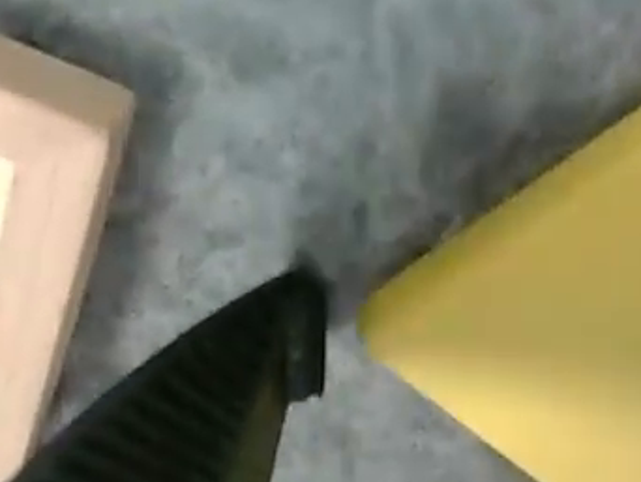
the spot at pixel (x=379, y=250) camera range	11 centimeters
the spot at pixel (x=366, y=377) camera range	13 centimeters
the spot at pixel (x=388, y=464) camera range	14 centimeters
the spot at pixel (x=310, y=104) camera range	10 centimeters
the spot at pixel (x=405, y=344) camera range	11 centimeters
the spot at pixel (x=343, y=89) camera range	9 centimeters
